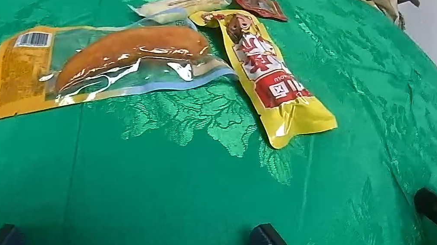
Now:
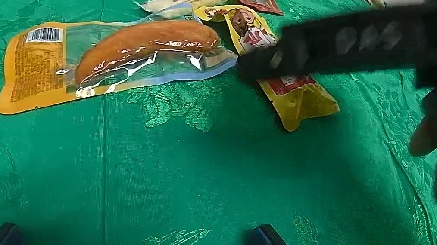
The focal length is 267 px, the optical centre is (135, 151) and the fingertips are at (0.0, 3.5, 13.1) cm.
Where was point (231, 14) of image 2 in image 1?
[227, 19]
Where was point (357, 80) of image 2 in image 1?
[361, 93]
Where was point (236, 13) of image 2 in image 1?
[233, 19]
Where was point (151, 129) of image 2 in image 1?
[126, 141]
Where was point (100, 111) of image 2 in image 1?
[76, 120]
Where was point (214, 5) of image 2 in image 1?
[212, 9]
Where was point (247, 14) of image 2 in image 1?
[244, 20]
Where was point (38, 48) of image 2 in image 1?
[24, 53]
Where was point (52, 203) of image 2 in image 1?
[20, 209]
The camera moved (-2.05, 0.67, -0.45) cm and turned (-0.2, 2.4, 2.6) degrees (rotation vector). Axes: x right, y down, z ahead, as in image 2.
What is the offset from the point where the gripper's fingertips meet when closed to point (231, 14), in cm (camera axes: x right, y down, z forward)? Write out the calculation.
In image 1: (227, 19)
Lens distortion: too large to triangulate
Estimated depth ≈ 20.6 cm
Right of the camera ≈ 8.6 cm
Down from the camera ≈ -12.3 cm
Offset = (right, down, depth) - fingertips = (8.6, -12.3, 20.6) - (0.0, 3.5, 13.1) = (8.6, -15.8, 7.5) cm
If I closed now, would that point be between the fingertips? no
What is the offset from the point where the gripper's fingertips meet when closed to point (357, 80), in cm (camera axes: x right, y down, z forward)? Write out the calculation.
In image 1: (361, 93)
Lens distortion: too large to triangulate
Estimated depth ≈ 18.9 cm
Right of the camera ≈ 21.9 cm
Down from the camera ≈ -7.0 cm
Offset = (right, down, depth) - fingertips = (21.9, -7.0, 18.9) - (0.0, 3.5, 13.1) = (21.9, -10.5, 5.8) cm
If I closed now, would that point be between the fingertips? no
